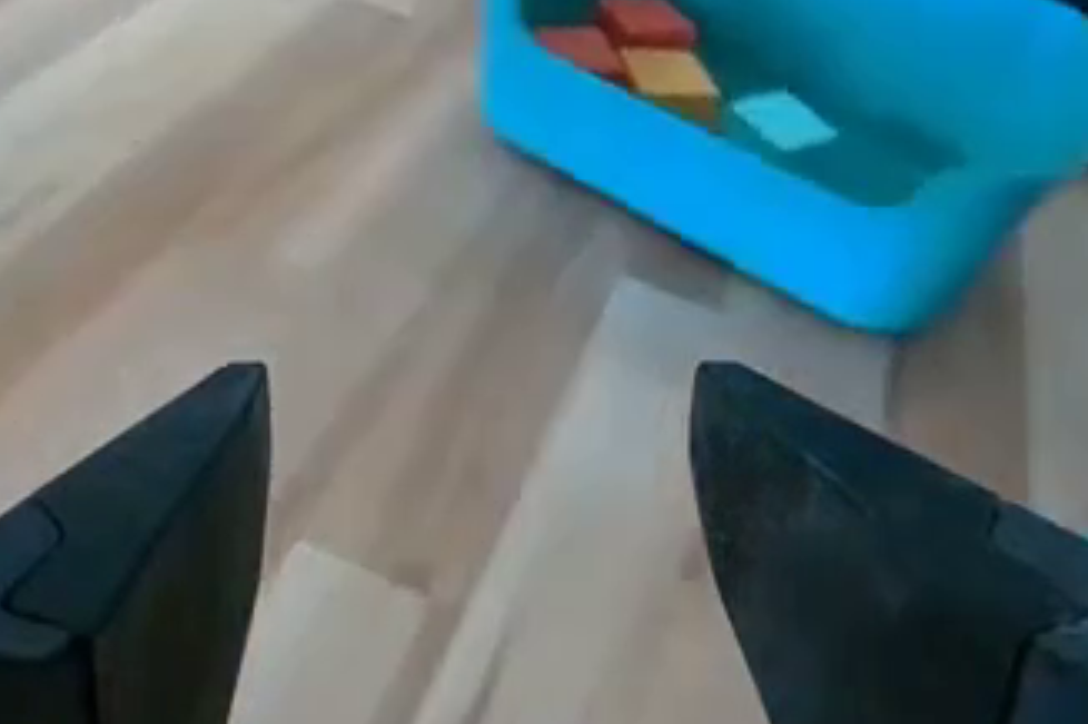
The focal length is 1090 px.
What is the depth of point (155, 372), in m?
0.301
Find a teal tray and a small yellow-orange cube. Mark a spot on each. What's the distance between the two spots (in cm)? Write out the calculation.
Teal tray: pixel (962, 81), depth ≈ 41.5 cm
Small yellow-orange cube: pixel (665, 71), depth ≈ 40.9 cm
Difference across the image ≈ 11.7 cm
Depth difference = 41.5 - 40.9 = 0.6 cm
Total distance = √(difference across the image² + depth difference²) = √(11.7² + 0.6²) = 11.7 cm
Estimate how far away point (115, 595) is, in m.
0.061
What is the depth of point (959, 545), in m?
0.068
